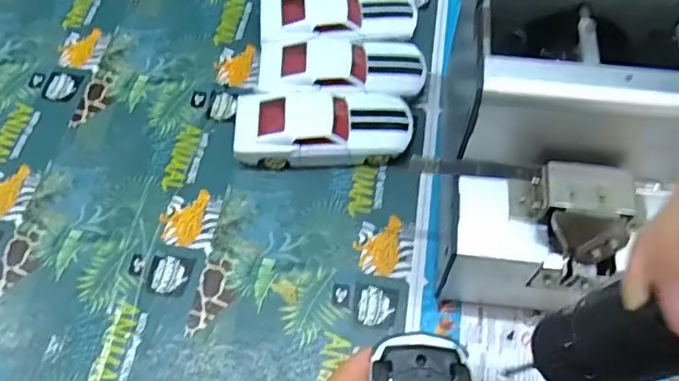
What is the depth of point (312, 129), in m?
0.384
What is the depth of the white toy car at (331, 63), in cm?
42.7
